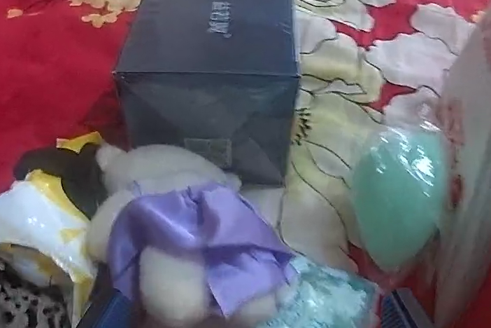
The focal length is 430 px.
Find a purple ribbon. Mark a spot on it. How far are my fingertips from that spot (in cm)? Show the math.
Where the fingertips would meet: pixel (263, 300), depth ≈ 12.9 cm
Purple ribbon: pixel (211, 225), depth ≈ 12.7 cm
Forward = object depth - fingertip depth = 12.7 - 12.9 = -0.2 cm
Right of the fingertips ≈ -1.5 cm
Down from the fingertips ≈ -2.4 cm
Straight-line distance = sqrt(forward^2 + right^2 + down^2) = sqrt((-0.2)^2 + (-1.5)^2 + (-2.4)^2) = 2.8 cm
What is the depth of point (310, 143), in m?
0.220
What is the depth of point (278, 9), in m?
0.183
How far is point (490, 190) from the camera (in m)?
0.144
